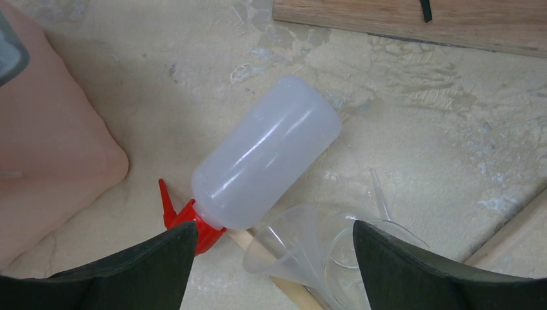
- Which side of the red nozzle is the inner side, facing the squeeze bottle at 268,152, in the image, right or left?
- right
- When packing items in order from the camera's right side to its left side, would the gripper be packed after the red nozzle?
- no
